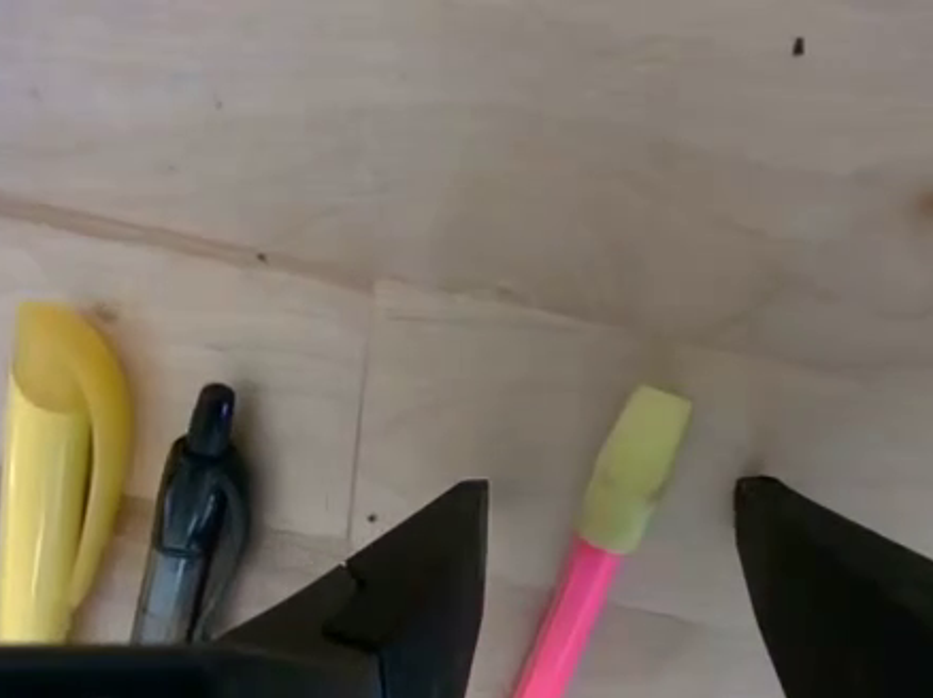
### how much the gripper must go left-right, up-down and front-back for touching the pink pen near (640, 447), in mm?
2 to the right; 15 up; 10 back

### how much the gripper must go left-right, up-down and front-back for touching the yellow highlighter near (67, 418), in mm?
80 to the left; 16 up; 4 back

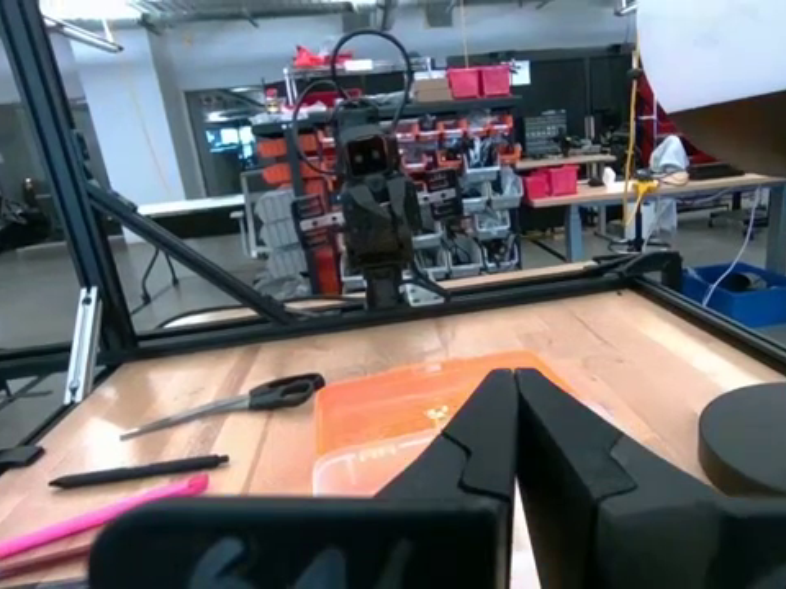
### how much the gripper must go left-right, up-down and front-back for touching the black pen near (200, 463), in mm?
231 to the left; 234 down; 272 forward

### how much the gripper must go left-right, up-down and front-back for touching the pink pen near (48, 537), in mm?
305 to the left; 237 down; 194 forward

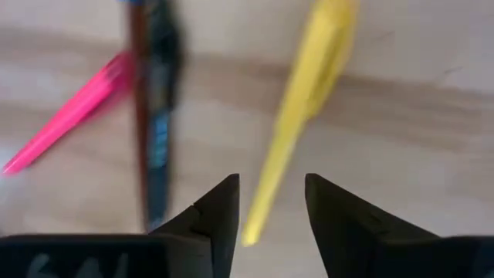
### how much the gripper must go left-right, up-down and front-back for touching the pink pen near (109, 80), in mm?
82 to the left; 40 up; 34 forward

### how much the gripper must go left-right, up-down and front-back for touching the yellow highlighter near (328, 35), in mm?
19 to the right; 60 up; 5 forward

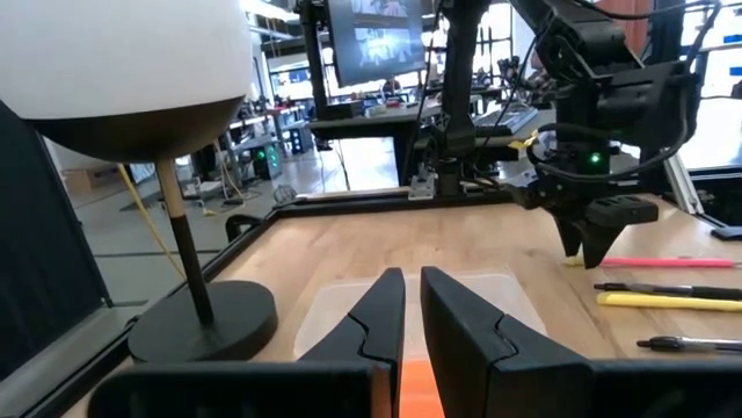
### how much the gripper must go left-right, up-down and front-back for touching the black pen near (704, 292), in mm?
322 to the right; 147 down; 230 forward

